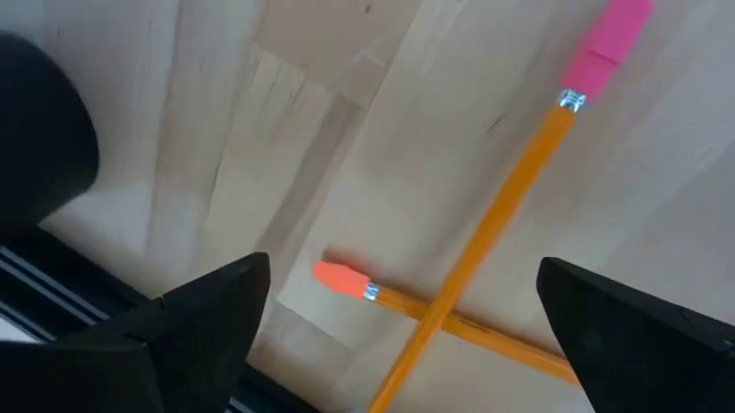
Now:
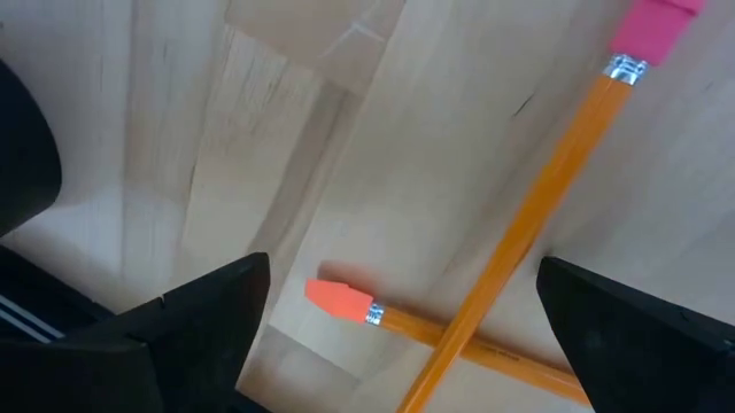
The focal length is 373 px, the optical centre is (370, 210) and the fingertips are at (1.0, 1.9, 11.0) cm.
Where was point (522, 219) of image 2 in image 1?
[493, 212]
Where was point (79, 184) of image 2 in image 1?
[115, 175]
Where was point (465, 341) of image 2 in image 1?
[445, 316]
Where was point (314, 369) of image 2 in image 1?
[315, 342]
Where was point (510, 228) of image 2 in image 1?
[483, 221]
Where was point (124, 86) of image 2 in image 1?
[163, 92]
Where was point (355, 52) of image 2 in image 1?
[362, 73]
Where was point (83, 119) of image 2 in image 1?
[123, 119]
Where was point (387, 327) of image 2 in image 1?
[380, 304]
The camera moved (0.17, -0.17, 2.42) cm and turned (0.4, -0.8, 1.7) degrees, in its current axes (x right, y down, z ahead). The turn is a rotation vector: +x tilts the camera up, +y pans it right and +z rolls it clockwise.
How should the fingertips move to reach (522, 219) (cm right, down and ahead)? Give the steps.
Same point in image 1: (493, 212)
Lens distortion: small
Corrected for the turn = (493, 212) rotated by (-0.4, 0.8, -1.7) degrees = (499, 211)
Disparity in x = 499 - 522 = -23 px
Pixels from centre = 499 - 370 = 129 px
Depth = (focal length * move right - pixels from centre * move ahead) / disparity = (373 * 0.17 - 129 * 2.42) / (-23) = (63.41 - 312.18) / (-23) = -248.77 / (-23) = 10.8 cm
Right of the camera = (x - centre x) * depth / focal length = (522 - 370) * 10.8 / 373 = 4.4 cm
Down from the camera = (y - centre y) * depth / focal length = (219 - 210) * 10.8 / 373 = 0.3 cm
Offset = (right, down, depth) - fingertips = (4.4, 0.3, 10.8) - (1.0, 1.9, 11.0) = (3.4, -1.6, -0.2) cm
Would the fingertips close on that exact spot? maybe
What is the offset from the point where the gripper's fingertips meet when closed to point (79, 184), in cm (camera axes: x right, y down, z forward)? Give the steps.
Same point in image 1: (115, 175)
Lens distortion: small
Corrected for the turn = (115, 175) rotated by (-0.4, 0.8, -1.7) degrees = (122, 185)
Disparity in x = 122 - 79 = 43 px
Pixels from centre = 122 - 370 = -248 px
Depth = (focal length * move right - pixels from centre * move ahead) / disparity = (373 * 0.17 - (-248) * 2.42) / 43 = (63.41 - (-600.16)) / 43 = 663.57 / 43 = 15.4 cm
Right of the camera ≈ -12.2 cm
Down from the camera ≈ -1.1 cm
Offset = (right, down, depth) - fingertips = (-12.2, -1.1, 15.4) - (1.0, 1.9, 11.0) = (-13.2, -3.0, 4.4) cm
Would the fingertips close on that exact spot? no
